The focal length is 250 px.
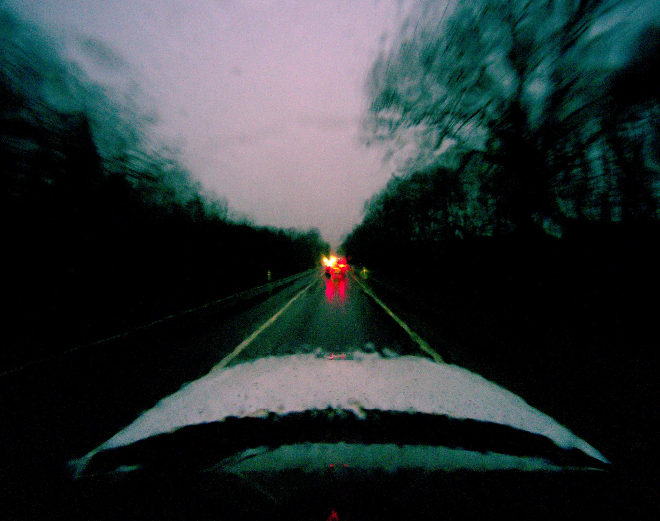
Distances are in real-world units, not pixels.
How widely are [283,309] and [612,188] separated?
14.3 metres

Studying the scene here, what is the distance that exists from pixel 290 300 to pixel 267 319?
2.89 m

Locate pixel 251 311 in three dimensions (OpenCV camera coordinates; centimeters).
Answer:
(-268, 168, 799)

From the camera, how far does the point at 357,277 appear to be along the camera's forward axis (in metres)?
21.1

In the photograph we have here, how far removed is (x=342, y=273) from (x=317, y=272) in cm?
231

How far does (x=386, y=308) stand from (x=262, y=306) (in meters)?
4.21

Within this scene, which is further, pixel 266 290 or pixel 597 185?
pixel 266 290

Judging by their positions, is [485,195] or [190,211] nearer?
[485,195]

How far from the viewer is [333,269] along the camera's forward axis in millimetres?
22804

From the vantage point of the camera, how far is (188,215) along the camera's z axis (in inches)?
1009

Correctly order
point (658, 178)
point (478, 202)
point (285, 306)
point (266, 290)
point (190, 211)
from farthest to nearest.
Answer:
point (190, 211) → point (266, 290) → point (478, 202) → point (658, 178) → point (285, 306)

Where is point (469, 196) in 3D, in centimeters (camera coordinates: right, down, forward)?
(884, -403, 1618)

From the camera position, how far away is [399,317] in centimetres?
672

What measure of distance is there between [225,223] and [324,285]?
14.8 metres

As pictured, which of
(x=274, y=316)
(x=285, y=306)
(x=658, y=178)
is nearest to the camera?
(x=274, y=316)

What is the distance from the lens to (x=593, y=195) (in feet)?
34.4

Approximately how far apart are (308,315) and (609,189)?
1360cm

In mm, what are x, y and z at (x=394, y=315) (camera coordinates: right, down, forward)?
(1648, 1550, 6849)

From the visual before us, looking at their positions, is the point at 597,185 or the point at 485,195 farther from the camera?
the point at 485,195

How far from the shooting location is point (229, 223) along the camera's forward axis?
2908 centimetres

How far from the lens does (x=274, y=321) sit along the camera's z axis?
657 centimetres

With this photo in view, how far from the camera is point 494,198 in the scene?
55.3ft

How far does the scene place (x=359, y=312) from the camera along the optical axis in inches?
285
